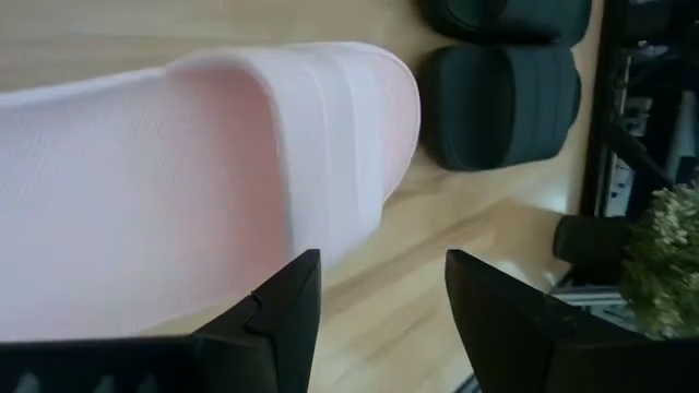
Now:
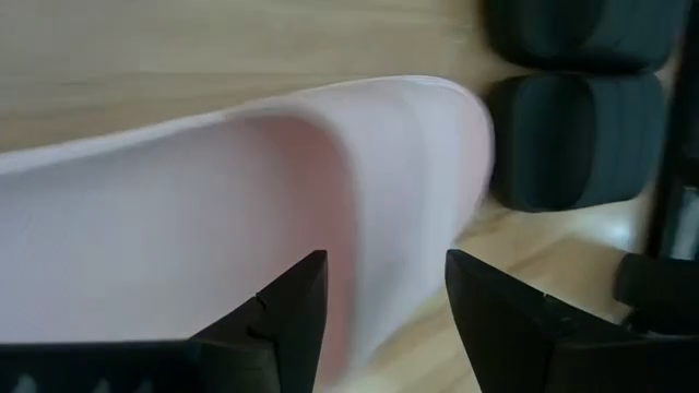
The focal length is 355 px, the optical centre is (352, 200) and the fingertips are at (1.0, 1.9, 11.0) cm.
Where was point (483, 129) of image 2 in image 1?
[409, 90]
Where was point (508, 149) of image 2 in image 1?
[439, 112]
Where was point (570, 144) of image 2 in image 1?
[494, 107]
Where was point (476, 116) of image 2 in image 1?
[402, 77]
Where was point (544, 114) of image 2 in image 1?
[469, 80]
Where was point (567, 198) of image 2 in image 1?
[496, 157]
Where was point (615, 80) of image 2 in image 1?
[529, 49]
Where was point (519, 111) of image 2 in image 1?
[446, 78]
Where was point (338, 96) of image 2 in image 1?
[271, 53]
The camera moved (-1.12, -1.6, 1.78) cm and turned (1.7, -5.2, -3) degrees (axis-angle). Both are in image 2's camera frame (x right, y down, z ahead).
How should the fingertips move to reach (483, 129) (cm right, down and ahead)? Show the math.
Match in image 1: (409, 90)
Lens distortion: small
Without the rotation = (409, 90) rotated by (-1.7, 5.2, 3) degrees = (447, 103)
Shift in x = 447 − 483 = -36 px
Pixels from centre = 447 − 352 = 95 px
Depth = (focal length × move right − pixels from centre × move ahead) / shift = (355 × (-1.12) − 95 × 1.78) / (-36) = (-397.6 − 169.1) / (-36) = -566.7 / (-36) = 15.7 cm
Right of the camera = (x − centre x) × depth / focal length = (483 − 352) × 15.7 / 355 = 5.8 cm
Down from the camera = (y − centre y) × depth / focal length = (129 − 200) × 15.7 / 355 = -3.1 cm
Offset = (right, down, depth) − fingertips = (5.8, -3.1, 15.7) − (1.0, 1.9, 11.0) = (4.8, -5.0, 4.7) cm
Would closing now pinch that exact spot? no
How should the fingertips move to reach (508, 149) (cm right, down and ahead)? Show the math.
Match in image 1: (439, 112)
Lens distortion: small
Without the rotation = (439, 112) rotated by (-1.7, 5.2, 3) degrees = (478, 126)
Shift in x = 478 − 508 = -30 px
Pixels from centre = 478 − 352 = 126 px
Depth = (focal length × move right − pixels from centre × move ahead) / shift = (355 × (-1.12) − 126 × 1.78) / (-30) = (-397.6 − 224.28) / (-30) = -621.88 / (-30) = 20.7 cm
Right of the camera = (x − centre x) × depth / focal length = (508 − 352) × 20.7 / 355 = 9.1 cm
Down from the camera = (y − centre y) × depth / focal length = (149 − 200) × 20.7 / 355 = -3.0 cm
Offset = (right, down, depth) − fingertips = (9.1, -3.0, 20.7) − (1.0, 1.9, 11.0) = (8.1, -4.9, 9.7) cm
Would closing now pinch that exact spot? no
